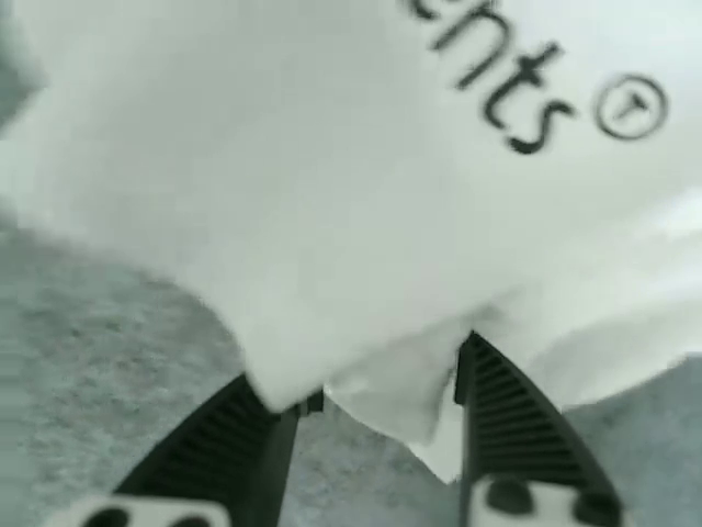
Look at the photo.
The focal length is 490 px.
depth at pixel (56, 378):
0.142 m
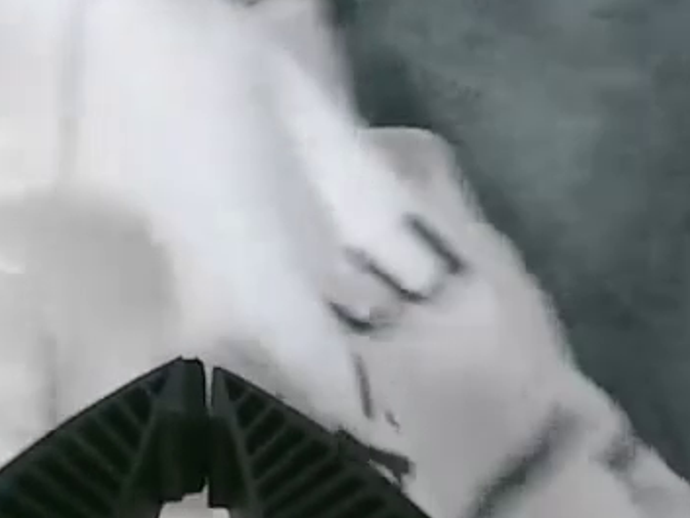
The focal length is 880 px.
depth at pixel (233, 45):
0.124 m
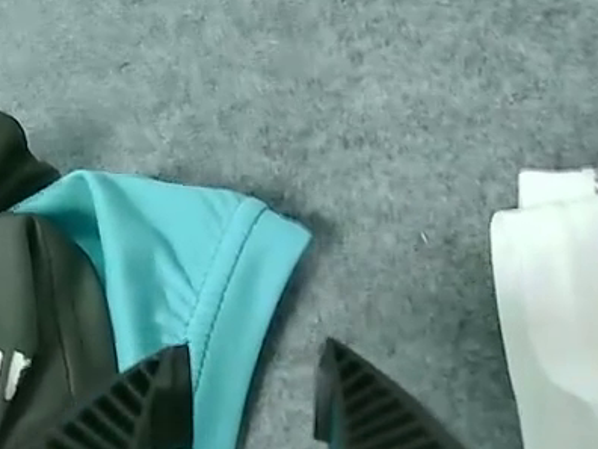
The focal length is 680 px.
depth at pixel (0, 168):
0.230 m
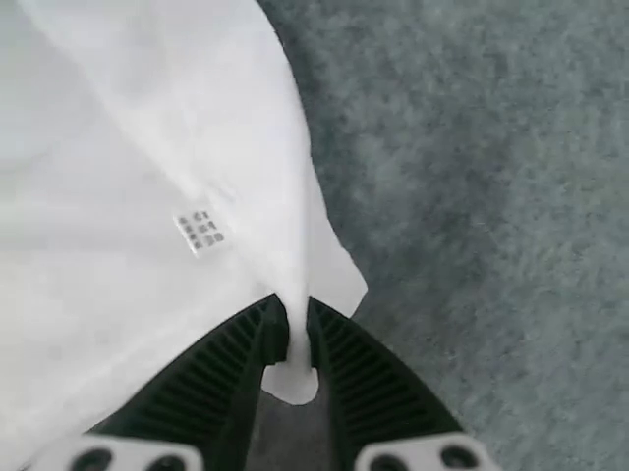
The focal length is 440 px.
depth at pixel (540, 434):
0.272 m
